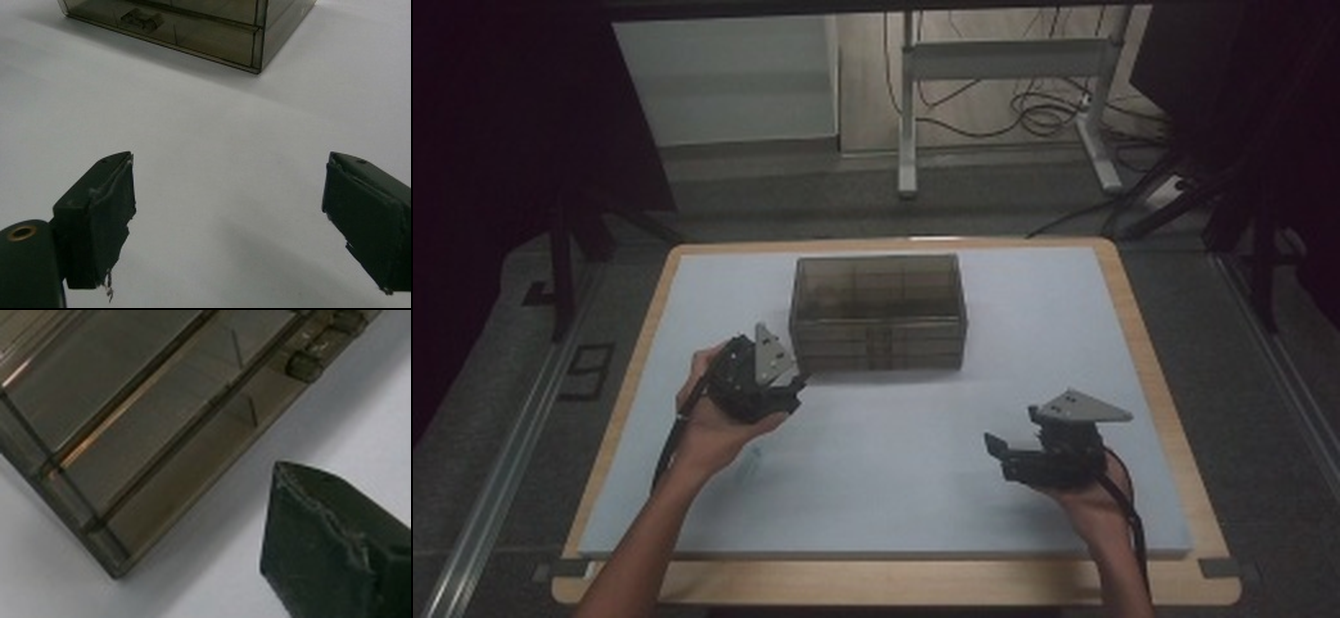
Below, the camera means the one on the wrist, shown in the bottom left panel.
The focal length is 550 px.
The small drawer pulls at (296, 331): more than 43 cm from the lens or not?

no

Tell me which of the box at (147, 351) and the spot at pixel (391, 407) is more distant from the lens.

Looks like the spot at pixel (391, 407).

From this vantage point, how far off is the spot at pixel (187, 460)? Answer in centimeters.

Approximately 20.3 cm.

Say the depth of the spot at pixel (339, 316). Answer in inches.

I'd say 8.9 in.

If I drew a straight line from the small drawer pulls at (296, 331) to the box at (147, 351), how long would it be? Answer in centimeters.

About 7.3 cm apart.

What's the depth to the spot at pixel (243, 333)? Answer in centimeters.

That's 19.1 cm.

